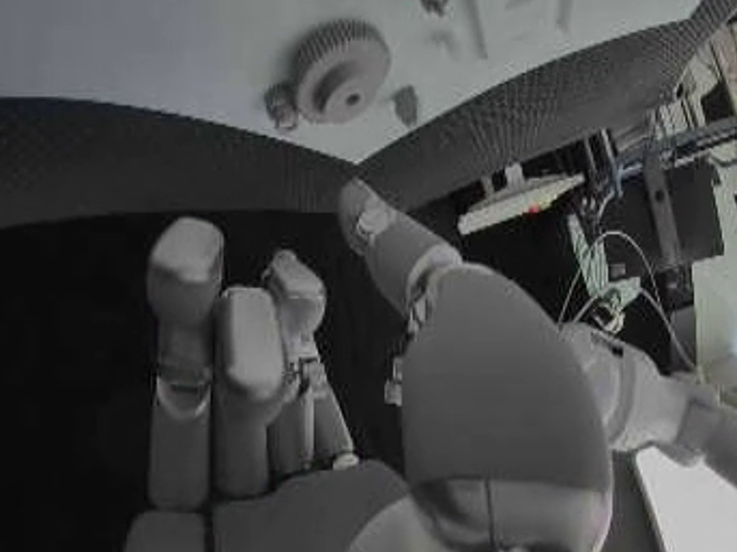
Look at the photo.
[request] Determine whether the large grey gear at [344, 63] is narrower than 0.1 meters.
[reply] Yes.
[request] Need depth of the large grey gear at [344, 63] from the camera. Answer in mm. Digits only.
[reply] 136
